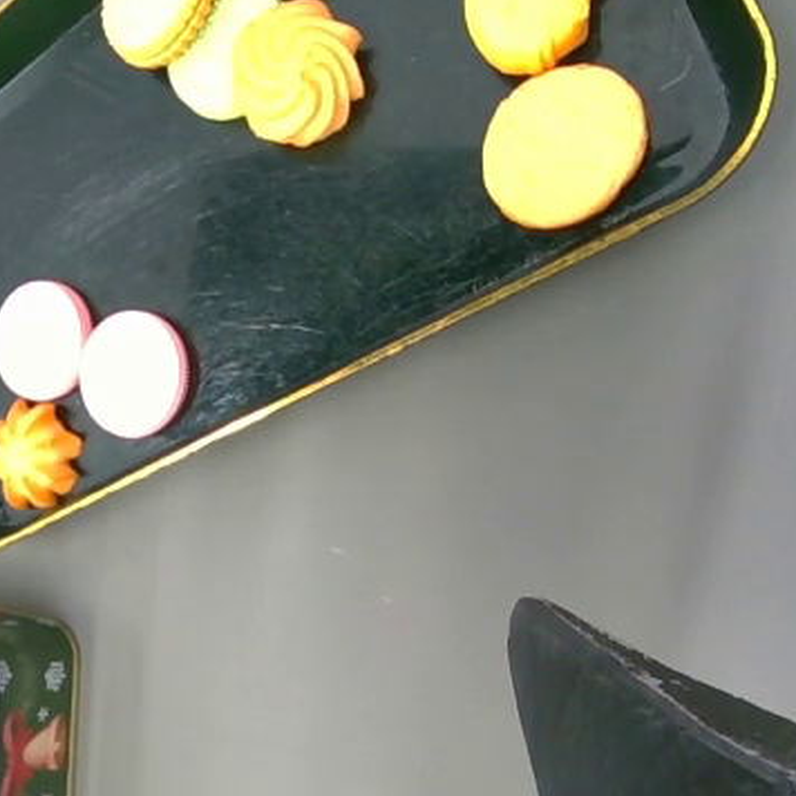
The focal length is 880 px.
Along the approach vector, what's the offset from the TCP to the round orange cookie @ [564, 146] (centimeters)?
14.3 centimeters
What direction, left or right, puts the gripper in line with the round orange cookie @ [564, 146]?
right
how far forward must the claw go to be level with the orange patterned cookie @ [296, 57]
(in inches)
7.5 inches
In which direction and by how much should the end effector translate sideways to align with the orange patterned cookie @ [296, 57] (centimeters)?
right: 1.3 centimeters
